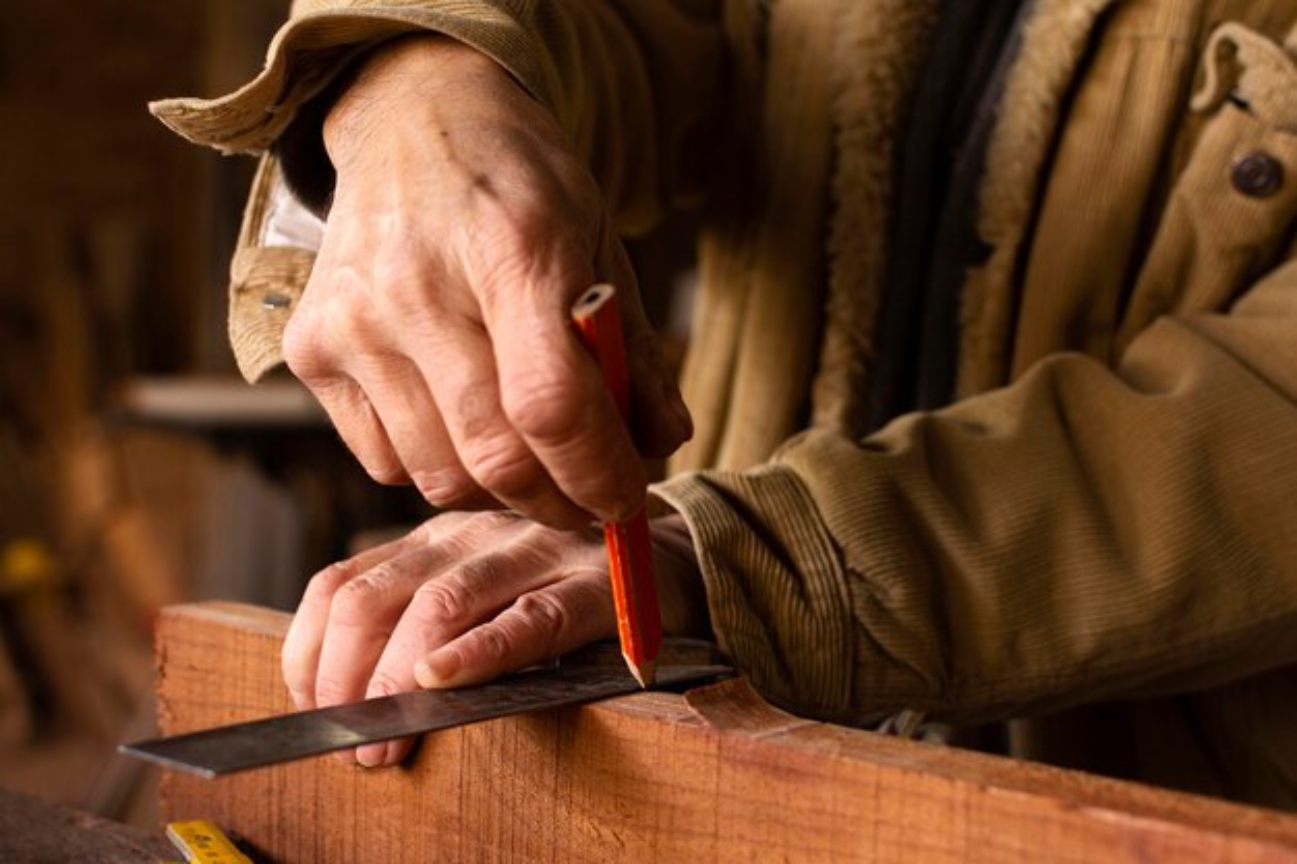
The Euclidean distance from the metal ruler at pixel column 398, row 715 to the red carpenter pencil at pixel column 635, row 529 measures 9.7 centimetres.
The actual distance between pixel column 831, row 504 and pixel column 239, row 117 is close to 25.7 centimetres.
Between pixel column 1258, row 382 and the metal ruler, the one that lies farther from the camera is pixel column 1258, row 382.
The camera is separated from the red carpenter pencil by 74.8 centimetres.
From the lens, pixel column 239, row 117 is about 85.6 centimetres away.
Along the camera's viewing axis, pixel column 427, row 148 is 75.4 centimetres out.
The distance of pixel column 427, row 148 from pixel column 1258, row 382 is about 35.5 centimetres.
The estimated depth of pixel column 831, row 504 from the camera is 83.8 centimetres.
